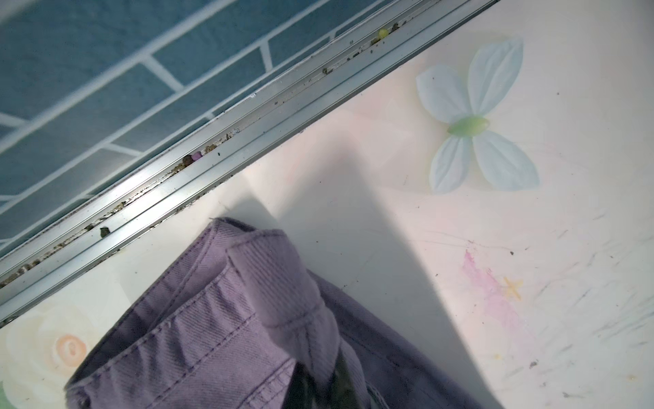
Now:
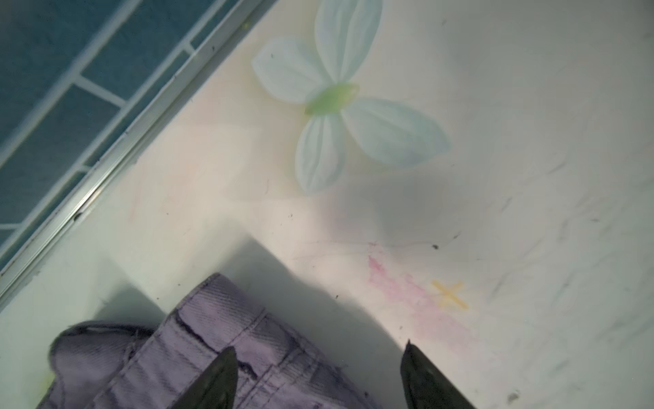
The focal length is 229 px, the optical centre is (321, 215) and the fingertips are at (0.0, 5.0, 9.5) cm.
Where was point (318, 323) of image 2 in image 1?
[419, 291]
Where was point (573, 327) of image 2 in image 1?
[580, 324]
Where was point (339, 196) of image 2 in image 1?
[456, 201]
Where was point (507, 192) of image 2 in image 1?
[566, 225]
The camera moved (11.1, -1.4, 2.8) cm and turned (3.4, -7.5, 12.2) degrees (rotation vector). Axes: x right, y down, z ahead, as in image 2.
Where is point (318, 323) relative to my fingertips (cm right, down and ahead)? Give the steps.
Same point in image 1: (419, 291)
Lens distortion: small
Without the rotation = (419, 291) rotated by (-3.4, 7.5, -12.2) degrees = (476, 284)
Disparity in x = 476 - 318 = 158 px
Pixels from centre = 476 - 321 = 155 px
Depth = (focal length * move right - pixels from centre * move ahead) / disparity = (229 * 11.1 - 155 * 2.8) / 158 = (2541.9 - 434) / 158 = 2107.9 / 158 = 13.3 cm
Right of the camera ≈ -0.1 cm
Down from the camera ≈ 5.9 cm
Offset = (right, down, depth) - fingertips = (-0.1, 5.9, 13.3) - (0.0, 5.0, 9.5) = (-0.1, 0.9, 3.8) cm
Would the fingertips close on that exact spot? no
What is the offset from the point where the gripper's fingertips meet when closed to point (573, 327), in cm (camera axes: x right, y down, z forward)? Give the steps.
Same point in image 1: (580, 324)
Lens distortion: small
Without the rotation = (580, 324) rotated by (-3.4, 7.5, -12.2) degrees = (694, 290)
Disparity in x = 694 - 573 = 121 px
Pixels from centre = 694 - 321 = 373 px
Depth = (focal length * move right - pixels from centre * move ahead) / disparity = (229 * 11.1 - 373 * 2.8) / 121 = (2541.9 - 1044.4) / 121 = 1497.5 / 121 = 12.4 cm
Right of the camera ≈ 13.7 cm
Down from the camera ≈ 5.7 cm
Offset = (right, down, depth) - fingertips = (13.7, 5.7, 12.4) - (0.0, 5.0, 9.5) = (13.7, 0.7, 2.9) cm
Would the fingertips close on that exact spot? no
